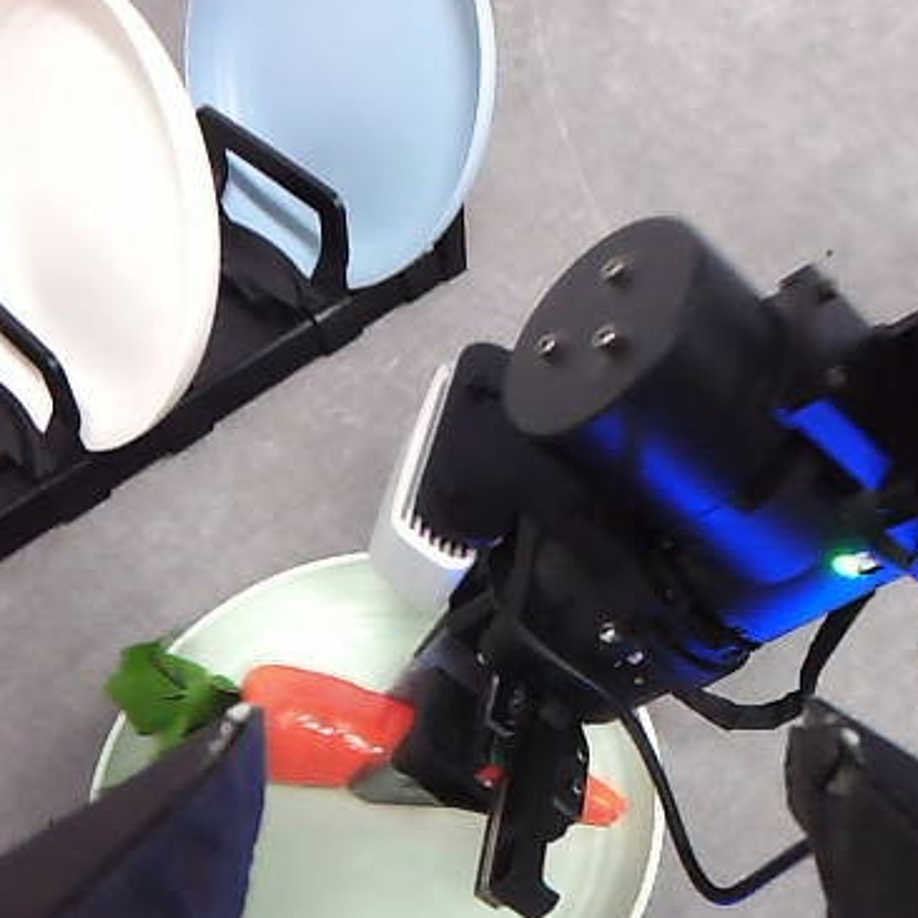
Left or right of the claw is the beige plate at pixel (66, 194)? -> left
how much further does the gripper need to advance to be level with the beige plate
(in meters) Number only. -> 0.386
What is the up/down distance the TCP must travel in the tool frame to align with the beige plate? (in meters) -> up by 0.028
